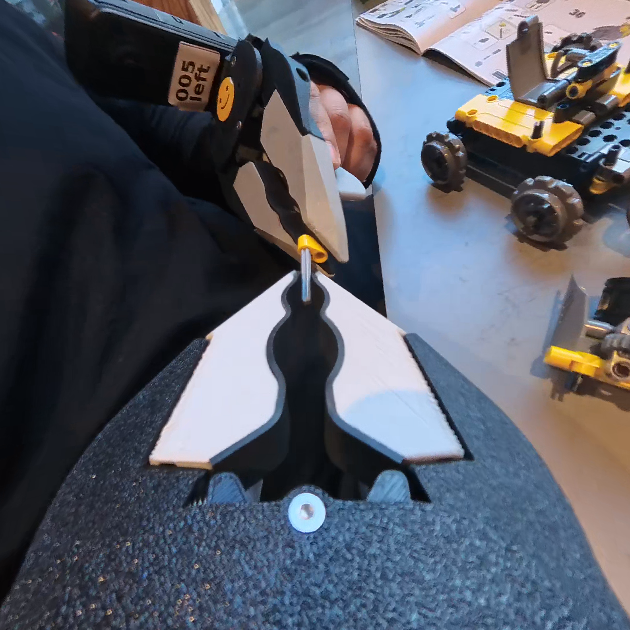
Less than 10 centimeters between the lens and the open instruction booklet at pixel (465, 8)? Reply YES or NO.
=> NO
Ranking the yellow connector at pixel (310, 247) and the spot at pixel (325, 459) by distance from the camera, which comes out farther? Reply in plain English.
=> Comparing the yellow connector at pixel (310, 247) with the spot at pixel (325, 459), the object at greater depth is the spot at pixel (325, 459).
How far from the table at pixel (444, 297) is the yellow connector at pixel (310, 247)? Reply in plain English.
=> In the real scene, the yellow connector at pixel (310, 247) and the table at pixel (444, 297) are separated by 10 centimeters, point to point.
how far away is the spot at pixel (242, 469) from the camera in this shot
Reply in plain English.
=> In this image, the depth of the spot at pixel (242, 469) is roughly 7 centimeters.
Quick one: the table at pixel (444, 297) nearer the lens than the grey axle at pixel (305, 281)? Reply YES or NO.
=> NO
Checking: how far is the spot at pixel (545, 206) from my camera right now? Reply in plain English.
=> Looking through the camera, the spot at pixel (545, 206) is about 17 centimeters away.
